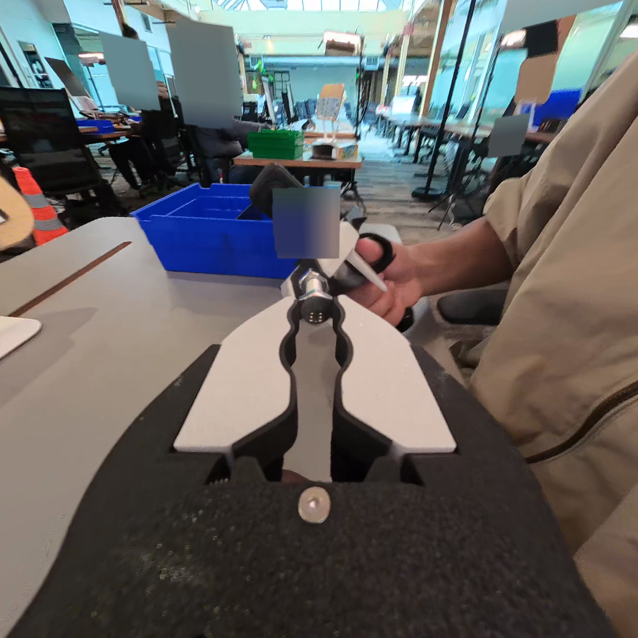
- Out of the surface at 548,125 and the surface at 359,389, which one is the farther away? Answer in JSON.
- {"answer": "surface at 548,125"}
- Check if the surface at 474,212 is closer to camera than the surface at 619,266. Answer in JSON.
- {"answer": false}
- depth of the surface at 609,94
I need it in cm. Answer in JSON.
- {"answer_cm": 25.4}
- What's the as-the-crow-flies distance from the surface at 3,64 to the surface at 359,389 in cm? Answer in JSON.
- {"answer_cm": 747.2}
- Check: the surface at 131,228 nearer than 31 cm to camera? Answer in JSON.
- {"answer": false}
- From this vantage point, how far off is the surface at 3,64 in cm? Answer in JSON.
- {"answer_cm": 412.8}
